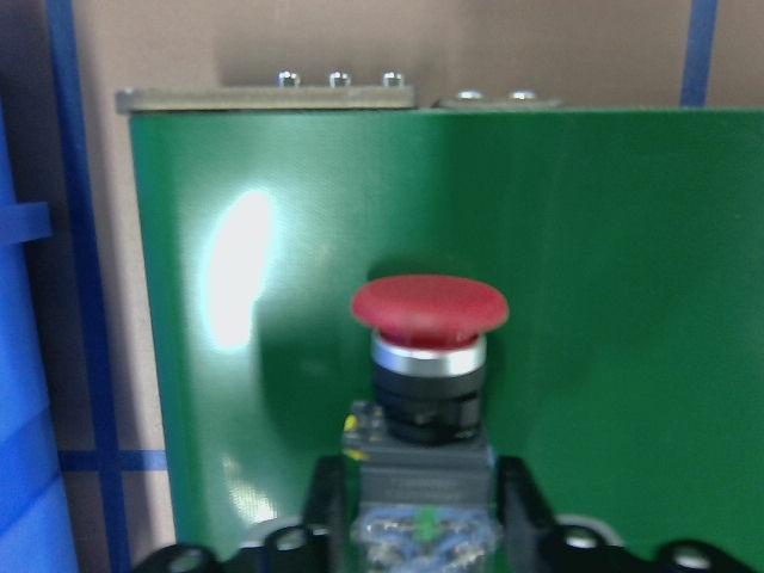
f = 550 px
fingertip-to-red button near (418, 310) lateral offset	left 4 millimetres
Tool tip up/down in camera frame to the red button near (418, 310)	up
